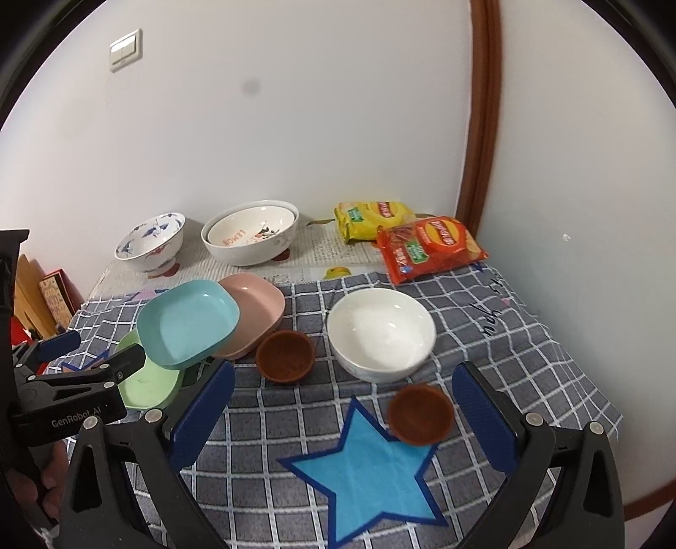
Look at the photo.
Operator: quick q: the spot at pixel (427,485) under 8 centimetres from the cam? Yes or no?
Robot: no
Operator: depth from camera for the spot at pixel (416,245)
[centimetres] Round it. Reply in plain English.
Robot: The z-distance from the camera to the spot at pixel (416,245) is 42 centimetres.
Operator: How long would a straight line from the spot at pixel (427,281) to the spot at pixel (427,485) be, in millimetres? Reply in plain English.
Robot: Between the spot at pixel (427,281) and the spot at pixel (427,485), the distance is 325 millimetres.
